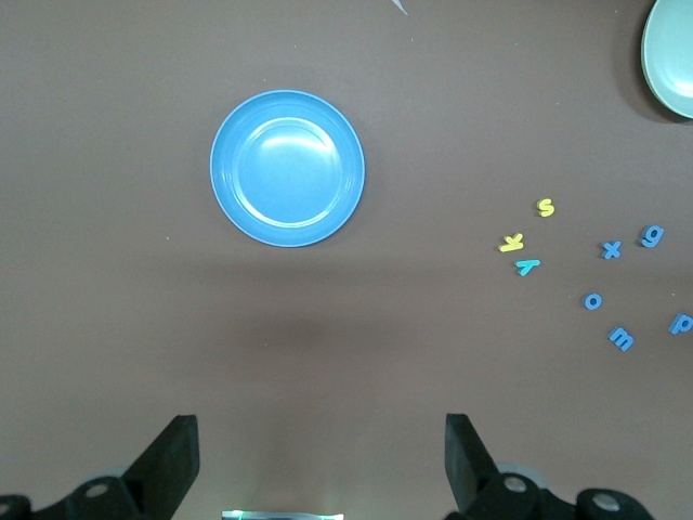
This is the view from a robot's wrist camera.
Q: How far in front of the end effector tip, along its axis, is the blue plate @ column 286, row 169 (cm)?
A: The along-axis distance from the fingertips to the blue plate @ column 286, row 169 works out to 40.5 cm.
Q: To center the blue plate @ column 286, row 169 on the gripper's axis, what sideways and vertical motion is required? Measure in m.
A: The in-plane displacement from the gripper axis to the blue plate @ column 286, row 169 amounts to 0.074 m left and 0.153 m up.
